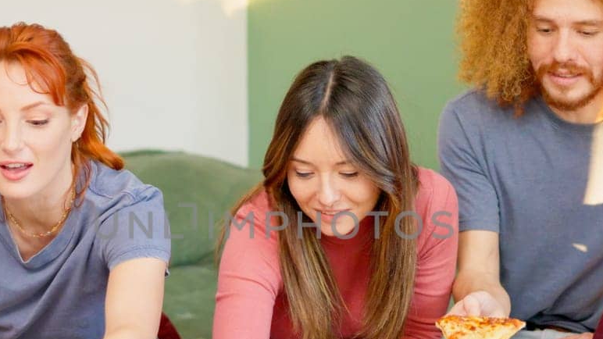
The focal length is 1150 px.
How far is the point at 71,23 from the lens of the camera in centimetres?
359

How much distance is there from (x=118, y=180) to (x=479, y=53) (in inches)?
37.1

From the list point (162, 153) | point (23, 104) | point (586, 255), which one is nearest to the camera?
point (23, 104)

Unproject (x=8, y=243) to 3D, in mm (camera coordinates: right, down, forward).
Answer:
(-545, 137, 2115)

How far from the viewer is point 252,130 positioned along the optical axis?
167 inches

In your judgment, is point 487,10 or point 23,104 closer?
point 23,104

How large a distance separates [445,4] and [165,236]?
1.74 metres

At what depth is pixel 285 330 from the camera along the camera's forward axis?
7.34 feet

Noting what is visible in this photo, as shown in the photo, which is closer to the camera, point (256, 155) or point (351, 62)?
point (351, 62)

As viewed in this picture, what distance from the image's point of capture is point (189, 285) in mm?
3220

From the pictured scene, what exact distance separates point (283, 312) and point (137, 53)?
1.82m

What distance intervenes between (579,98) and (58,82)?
3.63ft

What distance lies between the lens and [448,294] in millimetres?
2250

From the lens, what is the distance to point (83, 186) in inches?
84.4

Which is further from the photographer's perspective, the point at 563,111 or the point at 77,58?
the point at 563,111

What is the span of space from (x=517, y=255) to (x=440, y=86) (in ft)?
3.91

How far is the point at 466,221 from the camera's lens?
2.47 metres

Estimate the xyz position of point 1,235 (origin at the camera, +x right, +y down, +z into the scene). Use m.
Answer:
(-0.56, 0.12, 2.12)

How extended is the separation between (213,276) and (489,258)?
3.56 ft

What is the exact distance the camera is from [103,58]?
3.70 meters

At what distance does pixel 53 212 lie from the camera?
6.99ft

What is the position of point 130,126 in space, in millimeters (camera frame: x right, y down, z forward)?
(-574, -142, 3834)

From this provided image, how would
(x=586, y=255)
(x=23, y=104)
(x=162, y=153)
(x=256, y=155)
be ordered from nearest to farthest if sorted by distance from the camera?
(x=23, y=104) < (x=586, y=255) < (x=162, y=153) < (x=256, y=155)
